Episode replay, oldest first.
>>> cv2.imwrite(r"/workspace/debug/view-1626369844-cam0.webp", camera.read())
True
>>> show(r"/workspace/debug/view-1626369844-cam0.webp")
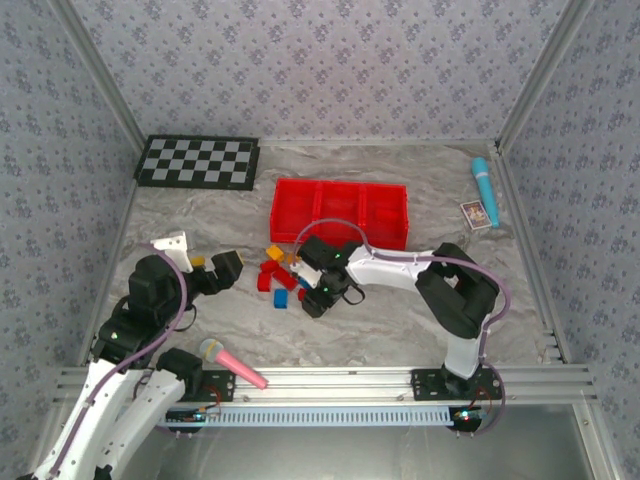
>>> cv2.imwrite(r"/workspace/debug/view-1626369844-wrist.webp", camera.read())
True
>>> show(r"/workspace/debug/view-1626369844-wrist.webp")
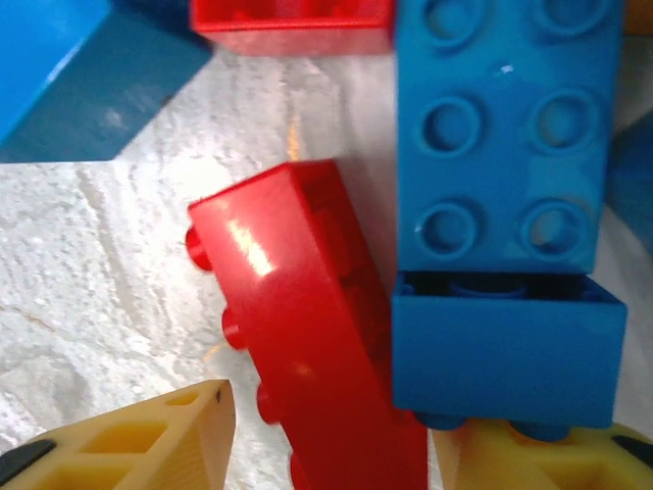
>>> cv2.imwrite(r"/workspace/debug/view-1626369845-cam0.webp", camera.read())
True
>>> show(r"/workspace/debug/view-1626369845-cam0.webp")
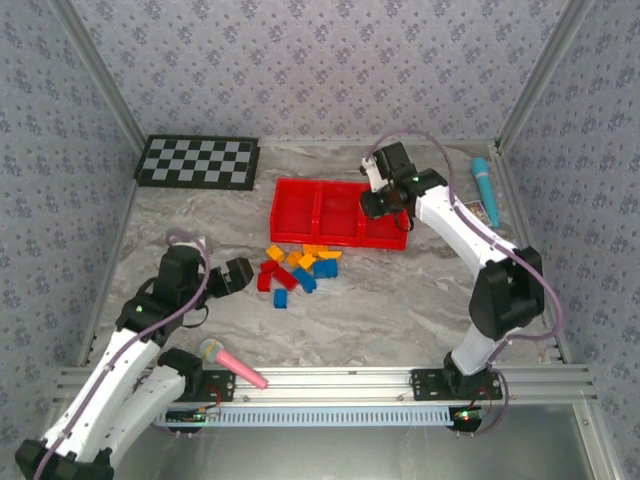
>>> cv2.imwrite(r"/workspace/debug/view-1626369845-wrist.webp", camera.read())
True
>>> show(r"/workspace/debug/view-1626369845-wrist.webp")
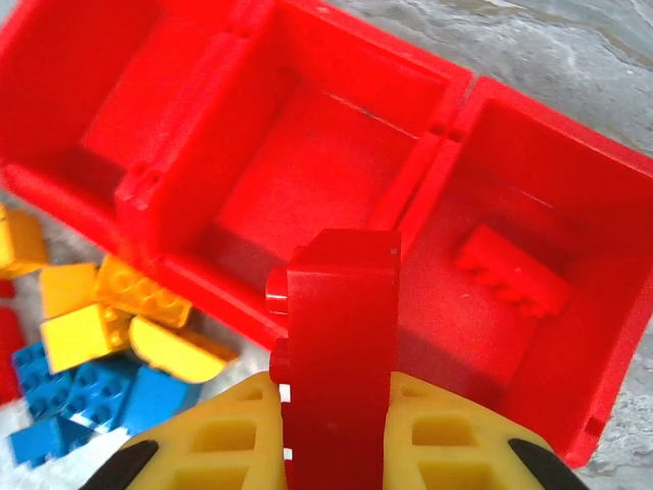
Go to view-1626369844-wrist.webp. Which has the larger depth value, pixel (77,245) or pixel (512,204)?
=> I'd go with pixel (77,245).
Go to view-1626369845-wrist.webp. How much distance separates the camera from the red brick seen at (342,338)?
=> 7.2 centimeters.
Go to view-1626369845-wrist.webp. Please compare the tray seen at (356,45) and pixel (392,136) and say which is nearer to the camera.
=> The tray seen at (356,45) is nearer.
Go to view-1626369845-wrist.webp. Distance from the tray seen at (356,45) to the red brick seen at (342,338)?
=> It comes to 18.3 centimeters.
